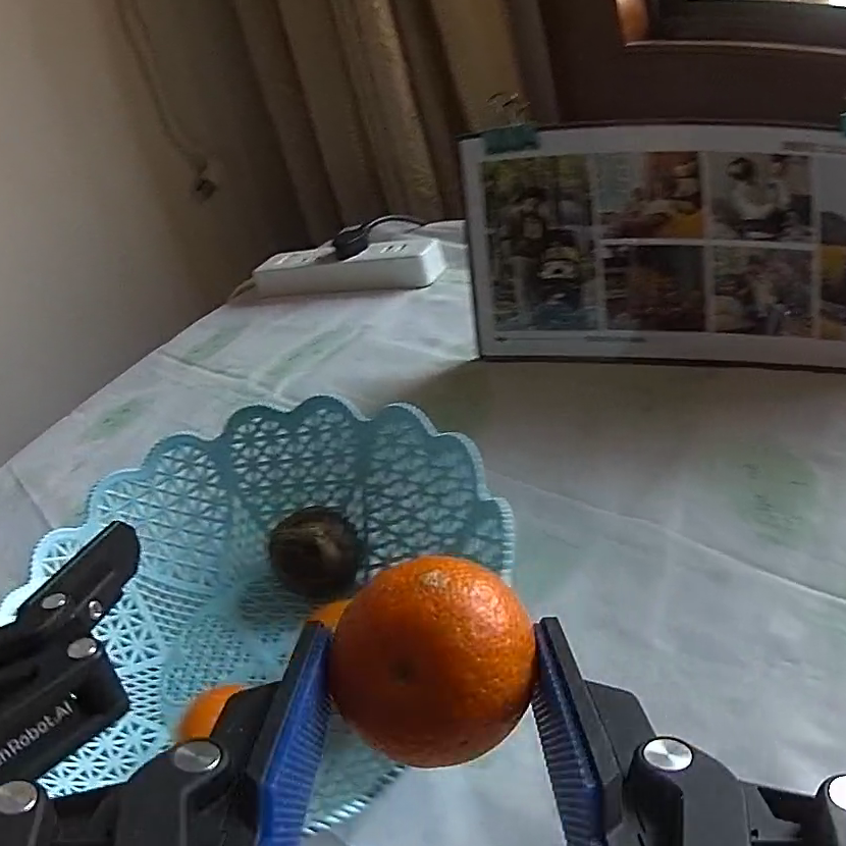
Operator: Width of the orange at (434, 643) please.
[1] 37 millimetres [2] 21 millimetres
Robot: [1] 37 millimetres
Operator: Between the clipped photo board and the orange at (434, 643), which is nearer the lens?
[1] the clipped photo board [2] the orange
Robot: [2] the orange
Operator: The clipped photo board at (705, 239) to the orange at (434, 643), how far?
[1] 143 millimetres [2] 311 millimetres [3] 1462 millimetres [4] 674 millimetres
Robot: [2] 311 millimetres
